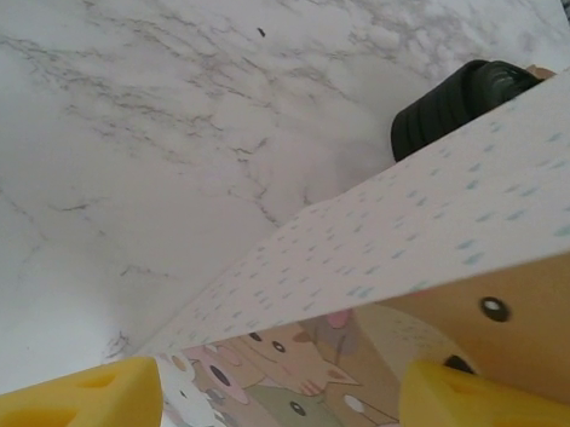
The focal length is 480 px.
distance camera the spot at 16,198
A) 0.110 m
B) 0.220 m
B
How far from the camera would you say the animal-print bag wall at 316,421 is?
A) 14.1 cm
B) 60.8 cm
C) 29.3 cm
A
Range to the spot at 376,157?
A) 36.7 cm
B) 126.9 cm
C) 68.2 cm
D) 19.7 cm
A
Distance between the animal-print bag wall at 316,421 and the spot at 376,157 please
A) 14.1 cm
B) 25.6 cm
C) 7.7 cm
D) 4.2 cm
B
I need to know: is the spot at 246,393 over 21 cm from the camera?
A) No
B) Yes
A
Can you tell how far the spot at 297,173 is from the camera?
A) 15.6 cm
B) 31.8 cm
B
